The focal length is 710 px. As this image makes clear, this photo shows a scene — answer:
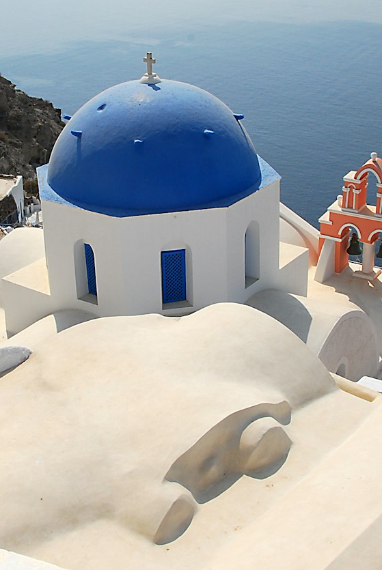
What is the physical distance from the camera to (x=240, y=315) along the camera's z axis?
9692 mm

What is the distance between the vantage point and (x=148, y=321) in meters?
10.1

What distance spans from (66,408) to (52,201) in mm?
4701

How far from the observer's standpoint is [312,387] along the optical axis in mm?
9286

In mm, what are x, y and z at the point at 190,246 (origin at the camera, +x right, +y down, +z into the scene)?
(-14, -644, 11694)

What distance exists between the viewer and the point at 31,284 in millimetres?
13000

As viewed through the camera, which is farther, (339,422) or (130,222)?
(130,222)

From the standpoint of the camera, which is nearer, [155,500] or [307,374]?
[155,500]

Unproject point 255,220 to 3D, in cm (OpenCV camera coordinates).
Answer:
(113, -113, 1244)

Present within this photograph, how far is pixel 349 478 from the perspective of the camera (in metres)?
6.45

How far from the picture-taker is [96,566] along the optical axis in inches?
273

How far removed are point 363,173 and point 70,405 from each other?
31.5 ft

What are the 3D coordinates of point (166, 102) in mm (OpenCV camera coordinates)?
(-409, -3050, 11703)

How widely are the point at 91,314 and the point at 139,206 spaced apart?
216 cm

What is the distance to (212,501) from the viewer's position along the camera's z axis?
768 cm

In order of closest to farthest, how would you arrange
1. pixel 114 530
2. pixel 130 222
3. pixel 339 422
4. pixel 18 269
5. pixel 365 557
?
pixel 365 557 → pixel 114 530 → pixel 339 422 → pixel 130 222 → pixel 18 269

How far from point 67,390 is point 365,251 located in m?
9.39

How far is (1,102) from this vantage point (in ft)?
185

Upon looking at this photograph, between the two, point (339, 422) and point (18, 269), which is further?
point (18, 269)

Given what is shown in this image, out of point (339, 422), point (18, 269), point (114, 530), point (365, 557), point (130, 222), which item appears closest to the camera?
point (365, 557)

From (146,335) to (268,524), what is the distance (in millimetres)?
3532

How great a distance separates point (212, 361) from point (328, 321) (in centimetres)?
403

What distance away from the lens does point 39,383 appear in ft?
29.2
